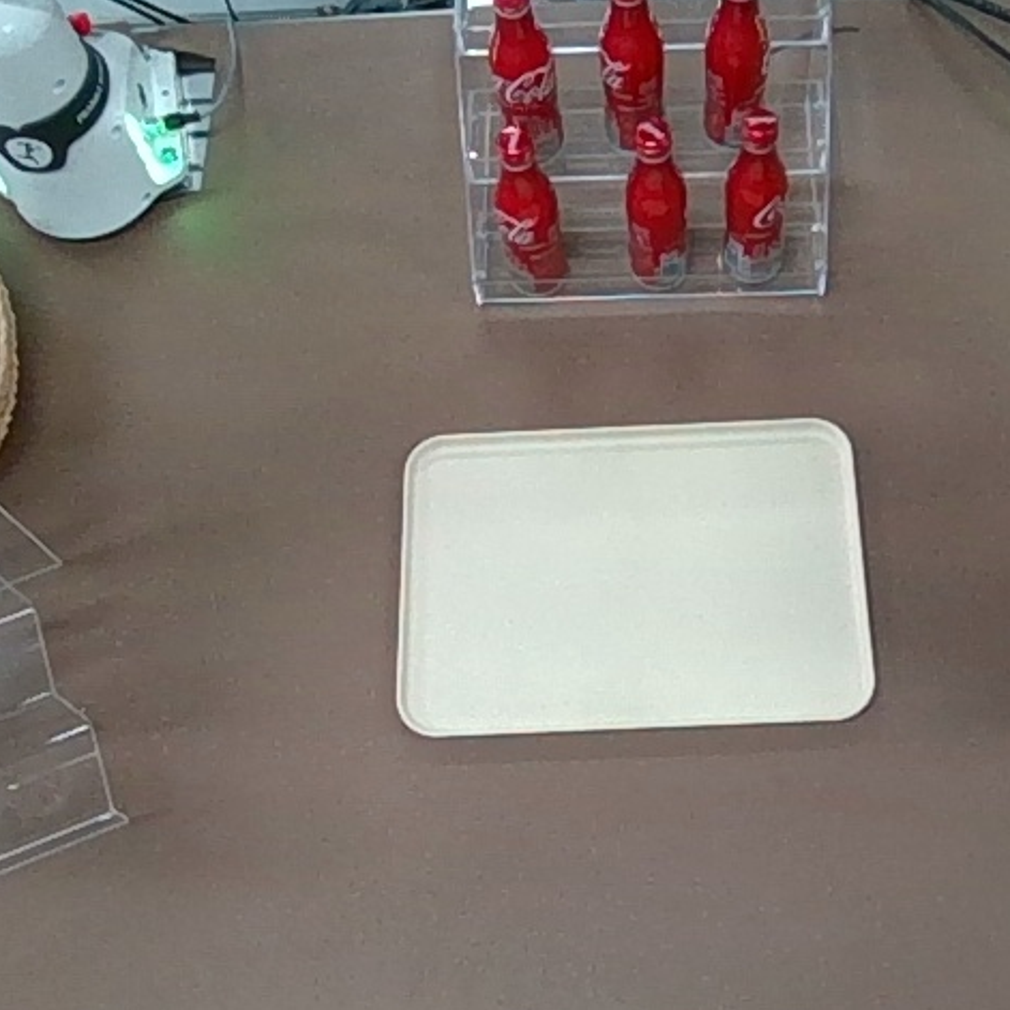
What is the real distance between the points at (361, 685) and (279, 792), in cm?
10.4
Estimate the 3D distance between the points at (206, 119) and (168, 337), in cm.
23.8
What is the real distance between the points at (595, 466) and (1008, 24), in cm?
59.7
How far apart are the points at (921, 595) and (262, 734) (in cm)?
53.3
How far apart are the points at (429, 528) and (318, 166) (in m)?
0.40
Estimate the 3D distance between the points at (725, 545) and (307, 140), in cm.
57.6
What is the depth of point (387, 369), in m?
1.24
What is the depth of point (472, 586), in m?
1.15
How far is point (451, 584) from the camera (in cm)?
115.0
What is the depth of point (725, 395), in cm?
120.9
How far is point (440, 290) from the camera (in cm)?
126.3
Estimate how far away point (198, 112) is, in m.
1.34
